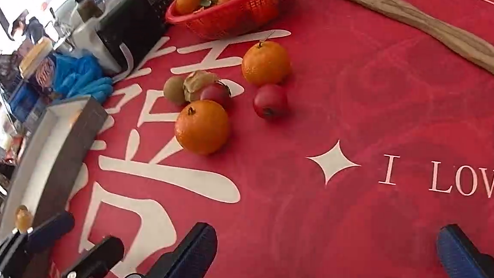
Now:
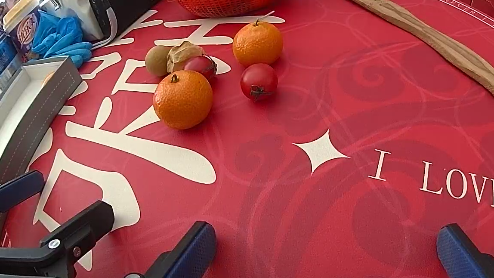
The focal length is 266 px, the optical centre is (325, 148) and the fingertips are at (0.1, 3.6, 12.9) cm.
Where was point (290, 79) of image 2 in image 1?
[300, 94]
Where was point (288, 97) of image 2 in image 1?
[299, 112]
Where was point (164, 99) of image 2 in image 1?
[184, 132]
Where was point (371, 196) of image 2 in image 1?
[381, 202]
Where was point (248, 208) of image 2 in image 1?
[270, 222]
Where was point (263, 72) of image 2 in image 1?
[272, 93]
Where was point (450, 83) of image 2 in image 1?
[458, 75]
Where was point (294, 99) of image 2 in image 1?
[305, 113]
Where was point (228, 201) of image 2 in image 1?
[252, 218]
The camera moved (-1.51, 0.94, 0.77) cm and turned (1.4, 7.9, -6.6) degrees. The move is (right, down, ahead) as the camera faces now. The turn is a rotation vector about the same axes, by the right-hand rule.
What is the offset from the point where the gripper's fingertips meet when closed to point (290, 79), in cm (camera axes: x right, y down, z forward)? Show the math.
Same point in image 1: (300, 94)
Lens distortion: small
Without the rotation = (300, 94) rotated by (-1.4, -7.9, 6.6) degrees = (269, 95)
Disparity in x = 269 − 290 = -21 px
Pixels from centre = 269 − 325 = -56 px
Depth = (focal length × move right − pixels from centre × move ahead) ÷ disparity = (266 × (-1.51) − (-56) × 0.77) ÷ (-21) = (-401.66 − (-43.12)) ÷ (-21) = -358.54 ÷ (-21) = 17.1 cm
Right of the camera = (x − centre x) × depth ÷ focal length = (290 − 325) × 17.1 ÷ 266 = -2.2 cm
Down from the camera = (y − centre y) × depth ÷ focal length = (79 − 148) × 17.1 ÷ 266 = -4.4 cm
From the fingertips = (right, down, depth) − fingertips = (-2.2, -4.4, 17.1) − (0.1, 3.6, 12.9) = (-2.3, -8.0, 4.2) cm
Between the fingers? no
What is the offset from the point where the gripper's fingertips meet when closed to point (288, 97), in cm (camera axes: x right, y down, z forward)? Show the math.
Same point in image 1: (299, 112)
Lens distortion: small
Without the rotation = (299, 112) rotated by (-1.4, -7.9, 6.6) degrees = (266, 113)
Disparity in x = 266 − 288 = -22 px
Pixels from centre = 266 − 325 = -59 px
Depth = (focal length × move right − pixels from centre × move ahead) ÷ disparity = (266 × (-1.51) − (-59) × 0.77) ÷ (-22) = (-401.66 − (-45.43)) ÷ (-22) = -356.23 ÷ (-22) = 16.2 cm
Right of the camera = (x − centre x) × depth ÷ focal length = (288 − 325) × 16.2 ÷ 266 = -2.3 cm
Down from the camera = (y − centre y) × depth ÷ focal length = (97 − 148) × 16.2 ÷ 266 = -3.1 cm
From the fingertips = (right, down, depth) − fingertips = (-2.3, -3.1, 16.2) − (0.1, 3.6, 12.9) = (-2.4, -6.7, 3.3) cm
Between the fingers? no
